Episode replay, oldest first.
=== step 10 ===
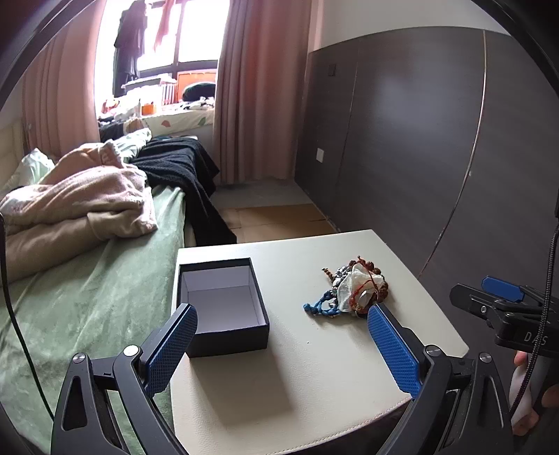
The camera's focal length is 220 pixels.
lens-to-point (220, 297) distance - 30.5 cm
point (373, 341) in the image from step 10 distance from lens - 26.4 cm
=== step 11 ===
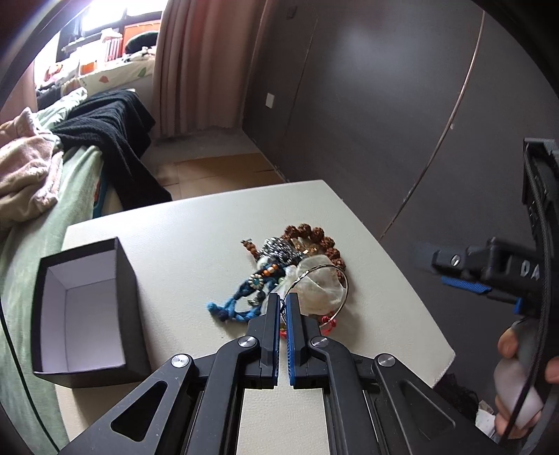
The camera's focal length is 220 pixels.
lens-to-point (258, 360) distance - 7.2 cm
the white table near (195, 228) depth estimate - 24.9 cm
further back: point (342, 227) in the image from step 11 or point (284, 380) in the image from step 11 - point (342, 227) in the image from step 11
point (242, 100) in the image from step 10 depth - 126.1 cm
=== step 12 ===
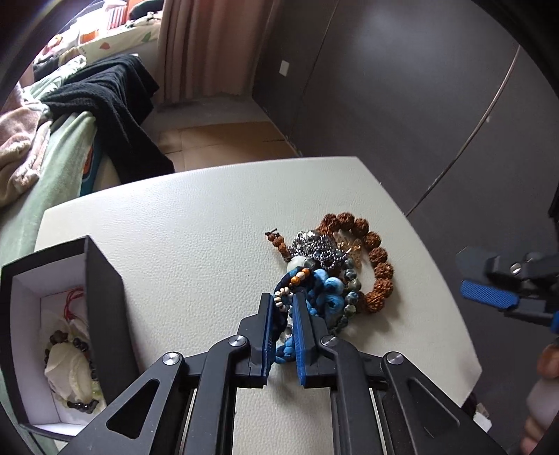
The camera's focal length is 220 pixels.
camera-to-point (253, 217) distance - 19.3 cm
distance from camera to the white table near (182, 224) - 17.2 cm
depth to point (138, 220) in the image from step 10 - 39.9 cm
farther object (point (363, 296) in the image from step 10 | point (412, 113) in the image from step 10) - point (412, 113) in the image from step 10
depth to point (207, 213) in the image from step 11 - 26.9 cm
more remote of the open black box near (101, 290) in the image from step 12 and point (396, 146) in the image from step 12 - point (396, 146) in the image from step 12
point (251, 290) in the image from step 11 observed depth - 19.8 cm
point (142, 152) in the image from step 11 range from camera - 84.1 cm
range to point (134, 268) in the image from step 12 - 14.0 cm
